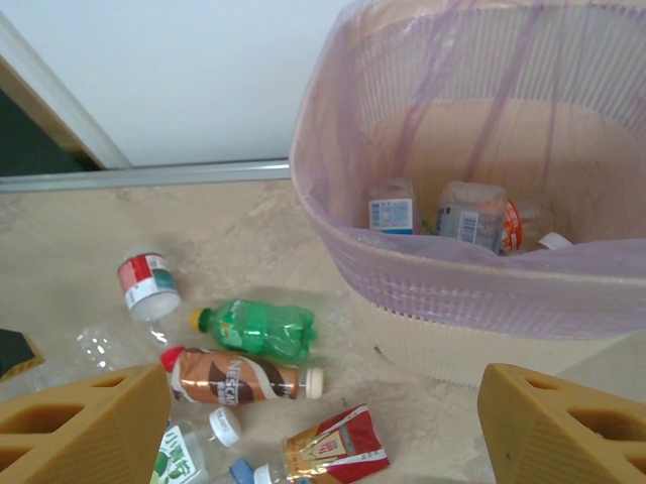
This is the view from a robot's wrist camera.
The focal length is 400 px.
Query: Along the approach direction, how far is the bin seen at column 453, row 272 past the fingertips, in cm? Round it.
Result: About 8 centimetres.
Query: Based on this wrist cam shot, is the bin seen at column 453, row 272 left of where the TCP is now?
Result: No.
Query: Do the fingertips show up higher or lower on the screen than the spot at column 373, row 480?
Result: Higher.
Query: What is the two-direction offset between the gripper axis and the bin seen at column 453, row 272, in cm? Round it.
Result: 6 centimetres to the right / 2 centimetres down.
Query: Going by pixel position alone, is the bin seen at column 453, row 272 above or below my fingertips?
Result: Above.
